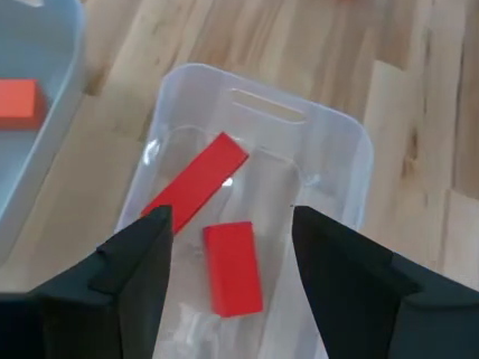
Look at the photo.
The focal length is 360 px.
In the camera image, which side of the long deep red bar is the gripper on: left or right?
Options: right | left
right
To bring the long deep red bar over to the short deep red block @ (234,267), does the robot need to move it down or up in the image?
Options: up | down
down
